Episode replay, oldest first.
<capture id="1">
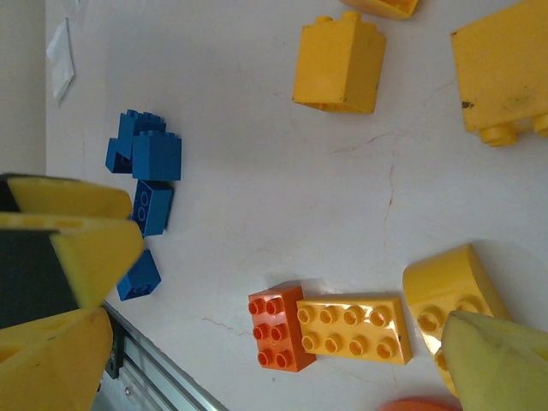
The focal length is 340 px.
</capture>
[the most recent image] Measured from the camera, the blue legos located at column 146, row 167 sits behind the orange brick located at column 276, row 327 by 0.084 m.
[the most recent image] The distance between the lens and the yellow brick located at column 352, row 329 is 0.182 m.
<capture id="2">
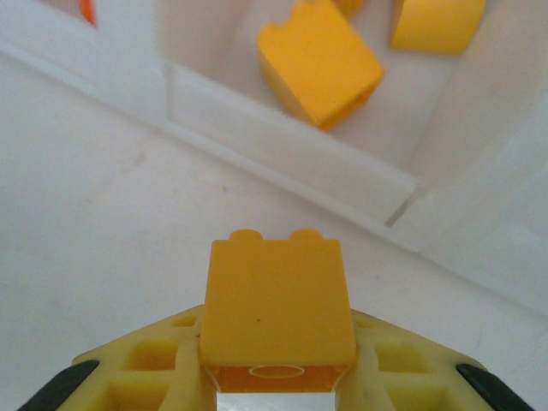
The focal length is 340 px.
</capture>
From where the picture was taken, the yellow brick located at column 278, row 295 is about 0.072 m away.
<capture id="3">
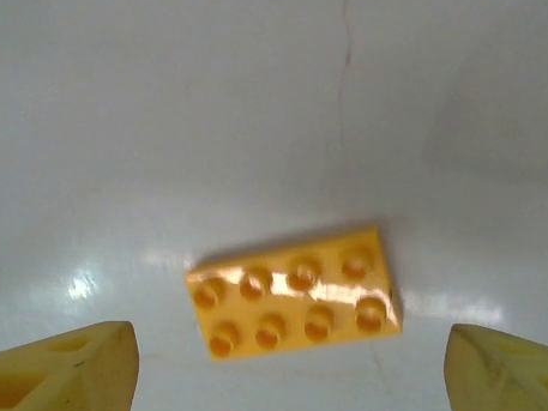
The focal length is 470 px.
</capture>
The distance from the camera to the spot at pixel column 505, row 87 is 0.123 m.
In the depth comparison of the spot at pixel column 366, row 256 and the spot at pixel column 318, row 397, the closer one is the spot at pixel column 366, row 256.
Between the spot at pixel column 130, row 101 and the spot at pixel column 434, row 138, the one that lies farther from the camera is the spot at pixel column 130, row 101.
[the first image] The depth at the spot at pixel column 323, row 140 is 0.202 m.
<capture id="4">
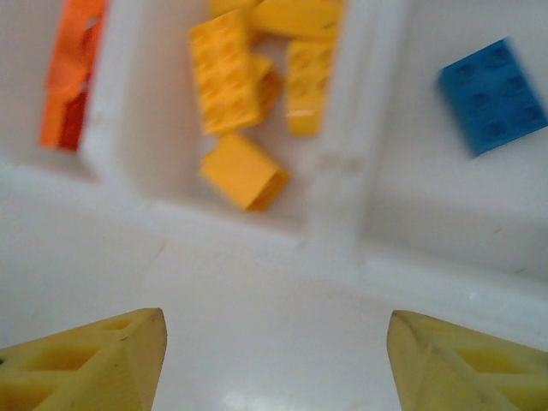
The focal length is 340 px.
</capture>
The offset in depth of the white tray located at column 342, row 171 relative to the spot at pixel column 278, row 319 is -0.088 m.
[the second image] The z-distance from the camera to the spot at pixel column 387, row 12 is 0.152 m.
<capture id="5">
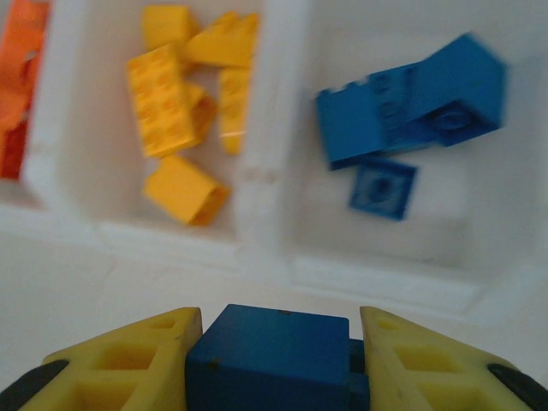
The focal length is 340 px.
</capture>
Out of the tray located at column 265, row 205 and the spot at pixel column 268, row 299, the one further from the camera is the spot at pixel column 268, row 299.
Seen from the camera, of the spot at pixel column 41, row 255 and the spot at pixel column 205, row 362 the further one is the spot at pixel column 41, row 255.
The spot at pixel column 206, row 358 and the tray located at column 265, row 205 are 0.083 m apart.
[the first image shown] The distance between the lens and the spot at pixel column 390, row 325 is 0.168 m.
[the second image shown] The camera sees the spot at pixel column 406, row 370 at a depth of 0.066 m.
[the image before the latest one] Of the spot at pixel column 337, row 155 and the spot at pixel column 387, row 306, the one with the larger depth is the spot at pixel column 387, row 306.
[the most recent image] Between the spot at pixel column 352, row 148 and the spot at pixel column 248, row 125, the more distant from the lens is the spot at pixel column 352, row 148.
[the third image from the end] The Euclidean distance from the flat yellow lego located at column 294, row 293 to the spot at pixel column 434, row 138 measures 0.061 m.
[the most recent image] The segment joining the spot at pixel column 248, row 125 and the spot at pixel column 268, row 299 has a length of 0.123 m.
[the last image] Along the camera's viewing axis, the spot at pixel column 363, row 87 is 0.187 m out.
